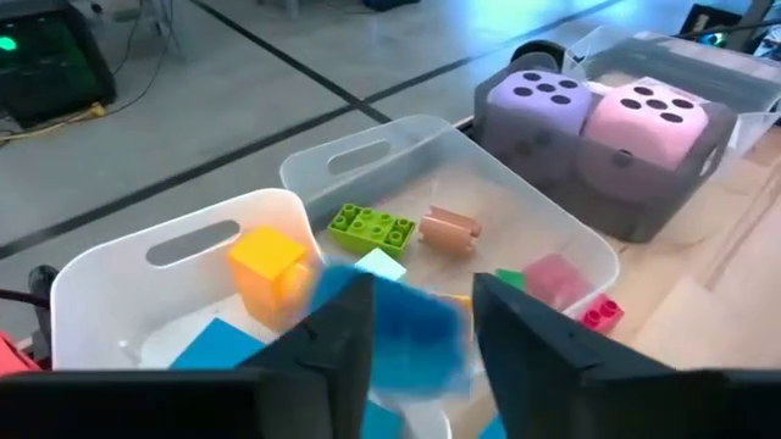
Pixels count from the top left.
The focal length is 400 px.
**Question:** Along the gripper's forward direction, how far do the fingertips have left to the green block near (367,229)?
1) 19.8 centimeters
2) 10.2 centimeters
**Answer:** 1

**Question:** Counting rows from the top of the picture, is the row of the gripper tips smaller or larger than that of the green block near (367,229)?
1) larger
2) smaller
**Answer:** 1

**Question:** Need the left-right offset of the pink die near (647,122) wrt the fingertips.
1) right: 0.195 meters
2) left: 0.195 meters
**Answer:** 1

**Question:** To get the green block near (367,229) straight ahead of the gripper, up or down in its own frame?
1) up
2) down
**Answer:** 2

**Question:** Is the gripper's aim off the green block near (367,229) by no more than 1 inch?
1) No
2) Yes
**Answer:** 1

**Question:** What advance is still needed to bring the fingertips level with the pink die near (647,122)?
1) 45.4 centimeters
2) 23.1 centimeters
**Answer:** 2

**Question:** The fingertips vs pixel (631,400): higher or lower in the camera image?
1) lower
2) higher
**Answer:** 2

